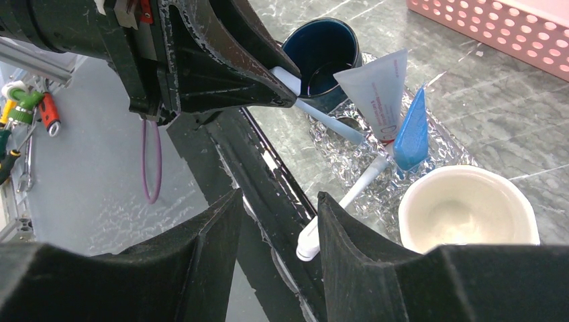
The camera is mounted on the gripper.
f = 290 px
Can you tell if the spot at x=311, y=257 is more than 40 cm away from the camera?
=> No
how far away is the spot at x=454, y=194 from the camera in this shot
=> 23.5 cm.
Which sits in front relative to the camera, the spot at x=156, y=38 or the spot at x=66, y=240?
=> Should be the spot at x=156, y=38.
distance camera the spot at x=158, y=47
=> It's roughly 13.2 cm from the lens.
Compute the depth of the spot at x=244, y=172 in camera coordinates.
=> That's 40.9 cm.
